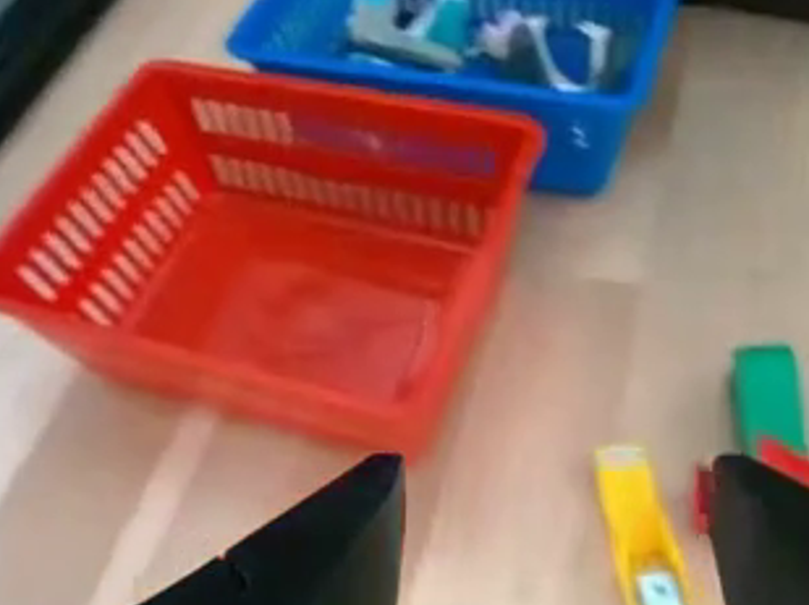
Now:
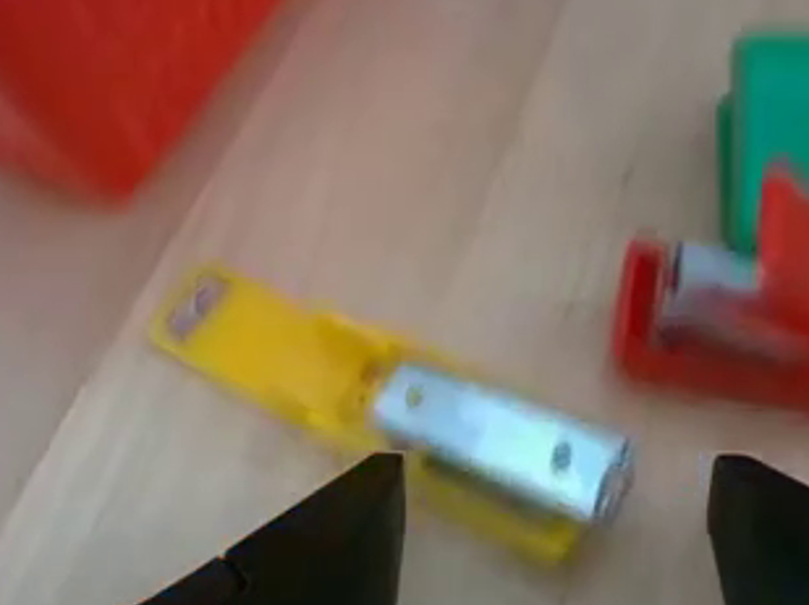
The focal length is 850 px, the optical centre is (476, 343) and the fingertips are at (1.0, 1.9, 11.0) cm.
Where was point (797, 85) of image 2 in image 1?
[767, 374]
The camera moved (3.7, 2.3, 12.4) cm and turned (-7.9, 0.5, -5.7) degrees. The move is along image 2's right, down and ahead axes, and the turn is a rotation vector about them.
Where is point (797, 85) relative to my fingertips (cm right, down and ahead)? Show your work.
Match in image 1: (767, 374)
Lens distortion: small
With the camera's turn undone = (767, 374) rotated by (7.9, -0.5, 5.7) degrees = (761, 285)
Parallax in y = 285 - 85 = 200 px
Pixels from centre = 285 - 343 = -58 px
Depth = (focal length · move down - pixels from centre · move ahead) / parallax = (850 · 2.3 - (-58) · 12.4) / 200 = (1955 - (-719.2)) / 200 = 2674.2 / 200 = 13.4 cm
Right of the camera = (x - centre x) · depth / focal length = (797 - 476) · 13.4 / 850 = 5.1 cm
Down from the camera = (y - centre y) · depth / focal length = (85 - 343) · 13.4 / 850 = -4.1 cm
Offset = (right, down, depth) - fingertips = (5.1, -4.1, 13.4) - (1.0, 1.9, 11.0) = (4.1, -6.0, 2.4) cm
If I closed now, would that point be between the fingertips? no
